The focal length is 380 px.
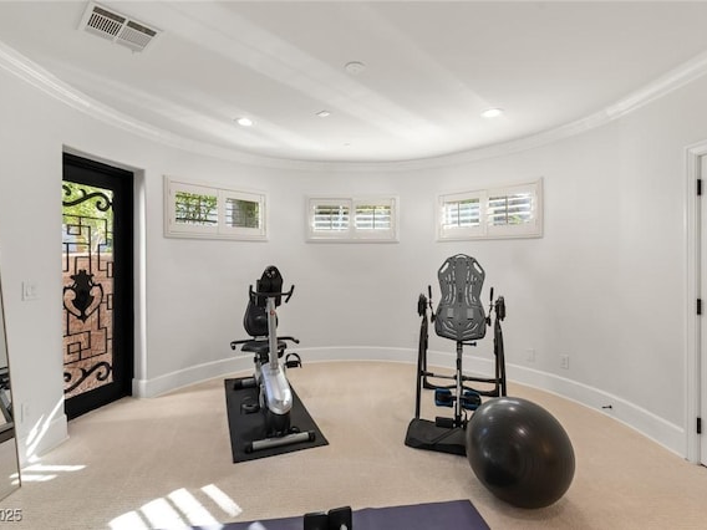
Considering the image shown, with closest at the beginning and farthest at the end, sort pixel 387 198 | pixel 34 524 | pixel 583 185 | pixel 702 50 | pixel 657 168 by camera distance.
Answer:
pixel 34 524 → pixel 702 50 → pixel 657 168 → pixel 583 185 → pixel 387 198

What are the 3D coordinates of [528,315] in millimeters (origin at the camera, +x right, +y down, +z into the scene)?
(1917, 552, 4140)

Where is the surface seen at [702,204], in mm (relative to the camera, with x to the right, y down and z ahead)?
(2341, -405, 2545)

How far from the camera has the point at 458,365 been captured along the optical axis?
9.68 ft

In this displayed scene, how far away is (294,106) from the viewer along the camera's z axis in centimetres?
319

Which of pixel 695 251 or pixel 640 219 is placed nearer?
pixel 695 251

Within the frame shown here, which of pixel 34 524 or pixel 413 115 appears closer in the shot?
pixel 34 524

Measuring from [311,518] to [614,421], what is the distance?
3.03 meters

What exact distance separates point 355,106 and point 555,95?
1.61 m

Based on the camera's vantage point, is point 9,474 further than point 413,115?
No

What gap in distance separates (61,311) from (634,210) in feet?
15.2

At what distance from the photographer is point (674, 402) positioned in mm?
2738

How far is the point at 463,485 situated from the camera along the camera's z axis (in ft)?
7.51

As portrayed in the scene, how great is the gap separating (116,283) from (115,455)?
1716 millimetres

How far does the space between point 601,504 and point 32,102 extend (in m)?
4.41

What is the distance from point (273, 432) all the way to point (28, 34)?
9.80 ft

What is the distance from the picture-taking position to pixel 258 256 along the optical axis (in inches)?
188

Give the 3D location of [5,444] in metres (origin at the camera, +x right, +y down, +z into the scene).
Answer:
(-2.10, 1.09, 2.25)

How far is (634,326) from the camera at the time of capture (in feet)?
10.2

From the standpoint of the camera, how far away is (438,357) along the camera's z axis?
16.0 ft

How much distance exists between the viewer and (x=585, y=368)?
11.8 feet

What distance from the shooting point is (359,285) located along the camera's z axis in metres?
5.18

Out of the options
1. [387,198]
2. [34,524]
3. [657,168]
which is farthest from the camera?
[387,198]
